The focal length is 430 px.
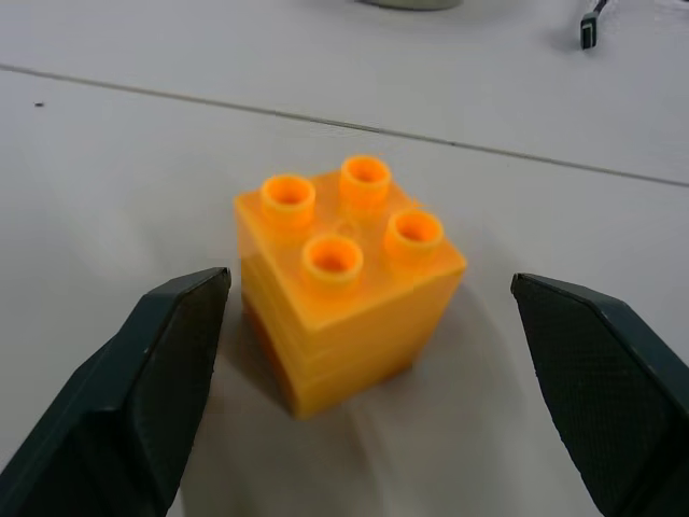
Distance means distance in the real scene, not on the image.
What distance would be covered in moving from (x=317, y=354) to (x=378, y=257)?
0.023m

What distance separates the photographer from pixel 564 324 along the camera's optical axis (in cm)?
8.0

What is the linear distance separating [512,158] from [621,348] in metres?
0.127

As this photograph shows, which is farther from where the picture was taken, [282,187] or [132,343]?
[282,187]

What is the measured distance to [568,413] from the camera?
7.6 centimetres

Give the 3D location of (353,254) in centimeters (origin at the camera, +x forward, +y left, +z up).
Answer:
(7.9, -0.2, 0.1)

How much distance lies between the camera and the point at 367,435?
0.315 feet

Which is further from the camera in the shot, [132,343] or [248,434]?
[248,434]

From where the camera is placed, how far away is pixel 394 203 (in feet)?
0.319

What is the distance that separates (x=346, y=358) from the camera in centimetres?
8.6

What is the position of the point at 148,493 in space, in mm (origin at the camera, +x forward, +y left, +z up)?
(63, 30, -35)

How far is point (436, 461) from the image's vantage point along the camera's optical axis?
92 millimetres

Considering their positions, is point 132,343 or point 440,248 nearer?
point 132,343

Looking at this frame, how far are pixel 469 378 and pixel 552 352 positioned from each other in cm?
2.6

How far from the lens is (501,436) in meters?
0.095

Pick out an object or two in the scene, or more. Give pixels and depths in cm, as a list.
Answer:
- orange-yellow cube (347, 280): 7.5 cm

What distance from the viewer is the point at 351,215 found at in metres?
0.093

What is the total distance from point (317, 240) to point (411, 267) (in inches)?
0.78
